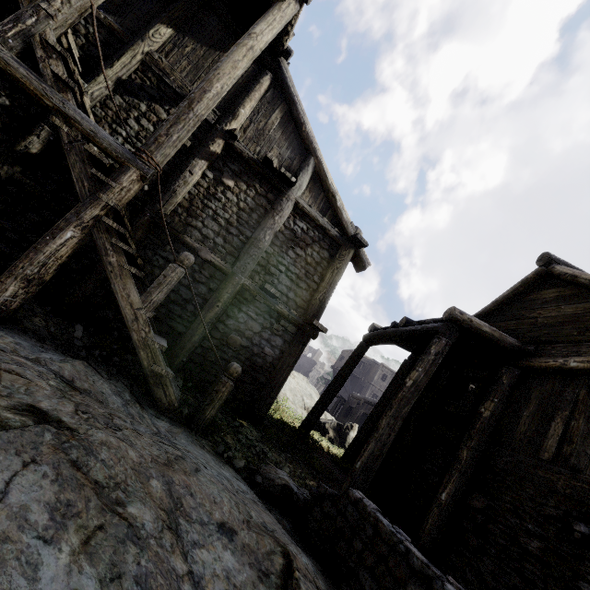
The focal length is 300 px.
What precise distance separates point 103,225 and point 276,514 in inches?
203

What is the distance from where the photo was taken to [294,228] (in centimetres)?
845

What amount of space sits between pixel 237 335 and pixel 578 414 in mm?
7308

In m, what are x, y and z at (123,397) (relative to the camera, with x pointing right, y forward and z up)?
(-2.54, 4.36, -1.52)

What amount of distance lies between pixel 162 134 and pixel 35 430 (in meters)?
4.64

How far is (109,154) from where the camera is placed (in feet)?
15.5

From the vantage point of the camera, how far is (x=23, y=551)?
206 centimetres

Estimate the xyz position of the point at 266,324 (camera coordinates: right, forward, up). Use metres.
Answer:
(-0.76, 7.94, -0.81)

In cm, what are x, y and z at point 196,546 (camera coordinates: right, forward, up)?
(-90, 270, -230)

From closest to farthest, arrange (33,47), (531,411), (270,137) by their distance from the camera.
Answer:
(33,47) → (531,411) → (270,137)

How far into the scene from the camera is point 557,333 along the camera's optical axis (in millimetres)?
7320

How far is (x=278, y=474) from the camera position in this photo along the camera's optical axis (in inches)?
204

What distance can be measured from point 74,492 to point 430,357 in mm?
6925

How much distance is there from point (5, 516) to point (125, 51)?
8779mm

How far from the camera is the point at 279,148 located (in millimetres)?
8484

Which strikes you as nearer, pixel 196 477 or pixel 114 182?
pixel 196 477

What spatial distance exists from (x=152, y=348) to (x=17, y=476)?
2.49 metres

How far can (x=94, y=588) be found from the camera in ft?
6.83

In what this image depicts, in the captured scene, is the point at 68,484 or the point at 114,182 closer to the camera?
the point at 68,484

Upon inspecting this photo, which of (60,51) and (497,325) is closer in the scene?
(60,51)

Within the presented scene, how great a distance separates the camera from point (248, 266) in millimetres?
7684

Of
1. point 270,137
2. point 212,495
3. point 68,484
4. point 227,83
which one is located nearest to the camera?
point 68,484

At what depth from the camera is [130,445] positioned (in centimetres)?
322
